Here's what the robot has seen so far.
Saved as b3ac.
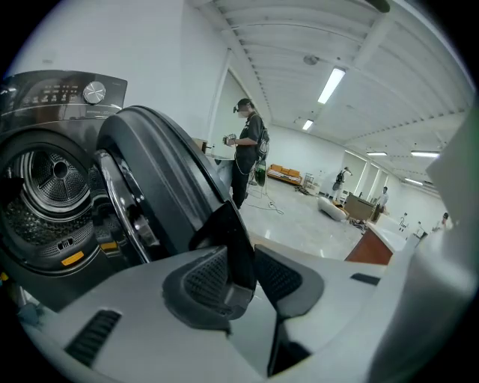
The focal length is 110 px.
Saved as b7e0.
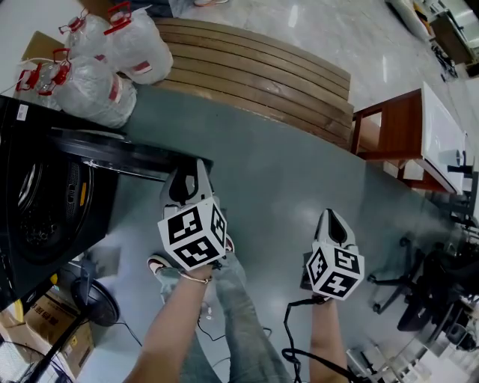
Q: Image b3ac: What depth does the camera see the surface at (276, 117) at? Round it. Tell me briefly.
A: 4.5m, roughly.
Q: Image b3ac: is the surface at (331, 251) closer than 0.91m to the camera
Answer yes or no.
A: No
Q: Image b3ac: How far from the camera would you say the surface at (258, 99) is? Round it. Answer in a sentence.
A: Its depth is about 2.9m.
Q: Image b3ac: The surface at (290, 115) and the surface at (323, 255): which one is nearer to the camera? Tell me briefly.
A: the surface at (323, 255)
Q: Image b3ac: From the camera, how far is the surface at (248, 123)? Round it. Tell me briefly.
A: Maybe 1.3m.
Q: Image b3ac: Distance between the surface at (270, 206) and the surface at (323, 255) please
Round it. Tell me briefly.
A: 1.3m
